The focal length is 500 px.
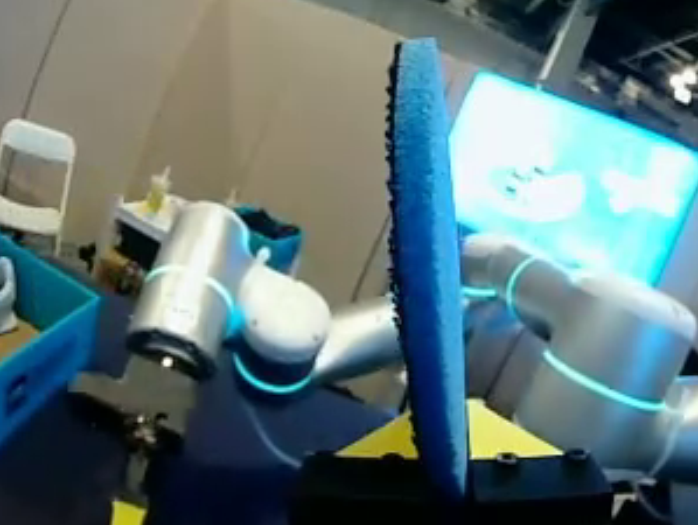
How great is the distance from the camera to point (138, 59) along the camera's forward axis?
2360mm

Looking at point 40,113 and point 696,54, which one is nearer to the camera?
point 40,113

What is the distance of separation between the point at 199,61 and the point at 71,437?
2.333m

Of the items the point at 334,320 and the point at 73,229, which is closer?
the point at 334,320

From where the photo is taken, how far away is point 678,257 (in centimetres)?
208.6

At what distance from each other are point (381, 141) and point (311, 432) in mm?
1675

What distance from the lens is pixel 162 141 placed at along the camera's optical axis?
2.599 metres

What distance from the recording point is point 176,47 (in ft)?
8.070

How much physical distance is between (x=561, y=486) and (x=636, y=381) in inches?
13.06

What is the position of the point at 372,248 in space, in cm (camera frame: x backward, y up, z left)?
(-242.0, 6.8, -11.4)

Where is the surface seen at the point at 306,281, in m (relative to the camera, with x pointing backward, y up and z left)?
(-2.508, -0.096, 0.215)

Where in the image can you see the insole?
(430, 414)

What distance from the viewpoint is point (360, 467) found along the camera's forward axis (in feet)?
0.286

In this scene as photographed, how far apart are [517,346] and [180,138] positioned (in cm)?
205.1

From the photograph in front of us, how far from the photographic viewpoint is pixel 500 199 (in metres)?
1.926

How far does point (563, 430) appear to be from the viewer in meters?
0.372

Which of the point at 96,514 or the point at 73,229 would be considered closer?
the point at 96,514

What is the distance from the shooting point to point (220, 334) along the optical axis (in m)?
0.477
